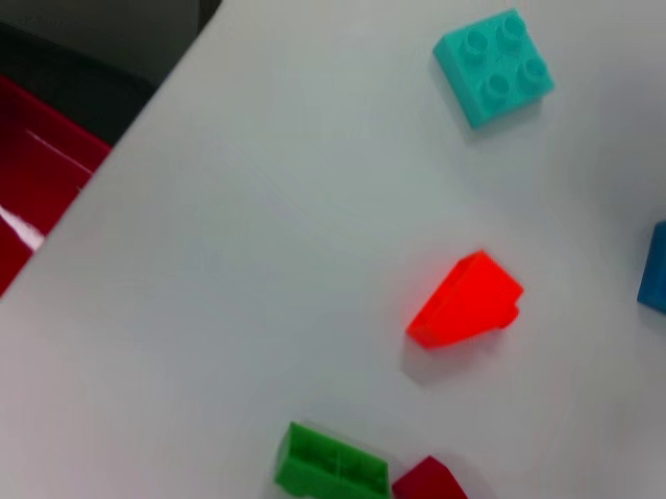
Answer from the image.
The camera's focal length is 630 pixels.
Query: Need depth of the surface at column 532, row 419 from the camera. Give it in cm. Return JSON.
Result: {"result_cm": 20.3}
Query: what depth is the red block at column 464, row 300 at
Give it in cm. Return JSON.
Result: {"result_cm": 19.2}
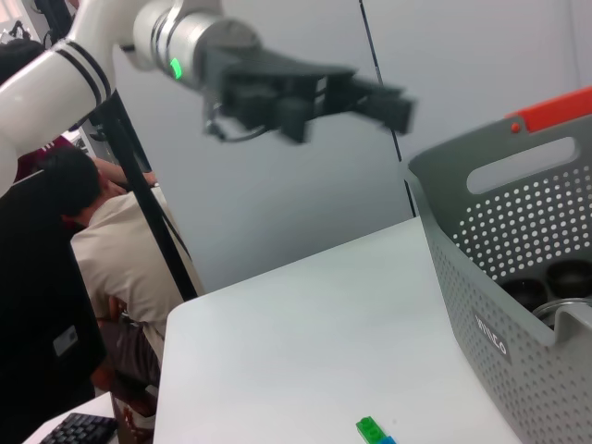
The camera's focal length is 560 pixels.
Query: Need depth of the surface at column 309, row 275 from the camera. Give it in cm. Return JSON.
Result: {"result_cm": 79.4}
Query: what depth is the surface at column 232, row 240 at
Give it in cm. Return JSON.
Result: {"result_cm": 95.2}
